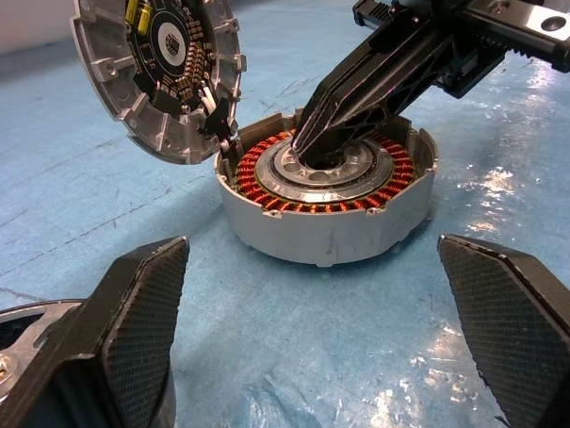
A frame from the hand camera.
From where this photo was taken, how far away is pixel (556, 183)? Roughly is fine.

Approx. 0.19 m

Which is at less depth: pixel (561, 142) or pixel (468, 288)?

Pixel (468, 288)

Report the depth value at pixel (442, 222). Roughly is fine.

Approx. 0.17 m

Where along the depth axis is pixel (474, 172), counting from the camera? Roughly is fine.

Approx. 0.20 m

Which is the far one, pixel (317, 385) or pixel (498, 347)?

Pixel (317, 385)

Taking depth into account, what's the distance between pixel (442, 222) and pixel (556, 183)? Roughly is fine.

Approx. 0.07 m

